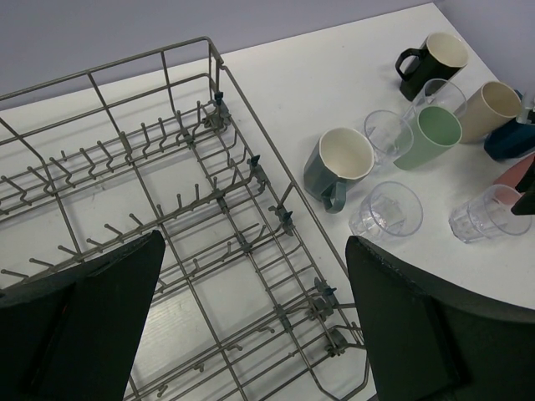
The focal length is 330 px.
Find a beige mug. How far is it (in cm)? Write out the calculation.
Pixel: (491, 104)
Opposite edges: (473, 94), (495, 128)
Apparent size = √((495 - 473)² + (128 - 94)²) = 40 px
Real size ≈ 7.1 cm
Distance from the camera = focal length × real size / apparent size = 330 × 7.1 / 40 = 58.6 cm
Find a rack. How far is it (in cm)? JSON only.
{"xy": [256, 251], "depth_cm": 49.0}
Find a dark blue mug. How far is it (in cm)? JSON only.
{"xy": [509, 142], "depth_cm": 59.8}
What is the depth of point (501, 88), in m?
0.58
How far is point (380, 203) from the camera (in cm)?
54.2
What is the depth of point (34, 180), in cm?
46.6
